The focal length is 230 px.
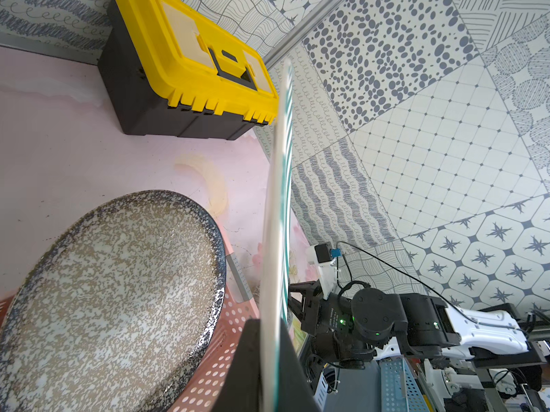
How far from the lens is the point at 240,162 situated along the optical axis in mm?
658

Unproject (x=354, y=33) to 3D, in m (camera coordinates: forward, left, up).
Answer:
(0.675, -0.230, 0.472)

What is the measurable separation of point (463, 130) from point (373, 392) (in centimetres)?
76.9

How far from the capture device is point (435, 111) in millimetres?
636

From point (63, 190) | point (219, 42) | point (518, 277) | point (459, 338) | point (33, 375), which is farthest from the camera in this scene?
point (518, 277)

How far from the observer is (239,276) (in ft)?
1.282

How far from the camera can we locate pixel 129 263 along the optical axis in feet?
0.854

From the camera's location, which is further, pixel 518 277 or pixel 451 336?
pixel 518 277

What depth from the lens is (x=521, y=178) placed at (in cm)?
59.6

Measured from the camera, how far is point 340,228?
83.8 centimetres

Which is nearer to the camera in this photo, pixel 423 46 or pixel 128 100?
pixel 128 100

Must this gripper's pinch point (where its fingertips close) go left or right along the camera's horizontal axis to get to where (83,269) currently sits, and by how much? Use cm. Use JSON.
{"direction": "left", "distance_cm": 18.4}

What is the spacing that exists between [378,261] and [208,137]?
2.171 feet

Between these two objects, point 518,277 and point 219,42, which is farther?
point 518,277

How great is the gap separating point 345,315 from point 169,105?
17.15 inches

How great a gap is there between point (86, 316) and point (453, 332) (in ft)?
1.588

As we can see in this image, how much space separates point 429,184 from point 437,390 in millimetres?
1049

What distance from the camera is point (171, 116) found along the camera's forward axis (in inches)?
16.08

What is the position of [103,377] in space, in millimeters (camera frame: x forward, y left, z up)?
(242, 184, -172)

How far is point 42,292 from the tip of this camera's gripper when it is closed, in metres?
0.218

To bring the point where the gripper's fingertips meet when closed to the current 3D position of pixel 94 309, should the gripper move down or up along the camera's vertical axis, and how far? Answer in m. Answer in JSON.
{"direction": "down", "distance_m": 0.051}

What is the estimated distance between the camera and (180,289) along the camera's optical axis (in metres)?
0.329

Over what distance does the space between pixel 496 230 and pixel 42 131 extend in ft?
3.247

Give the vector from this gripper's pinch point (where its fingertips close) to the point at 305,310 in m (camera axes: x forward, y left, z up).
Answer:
(0.366, -0.062, -0.143)

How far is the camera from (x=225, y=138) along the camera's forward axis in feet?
2.077

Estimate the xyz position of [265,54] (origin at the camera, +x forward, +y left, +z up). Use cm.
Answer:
(76.4, 3.4, 47.7)

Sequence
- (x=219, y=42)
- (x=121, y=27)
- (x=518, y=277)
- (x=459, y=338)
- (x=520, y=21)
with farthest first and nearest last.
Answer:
(x=518, y=277) > (x=520, y=21) > (x=219, y=42) > (x=459, y=338) > (x=121, y=27)
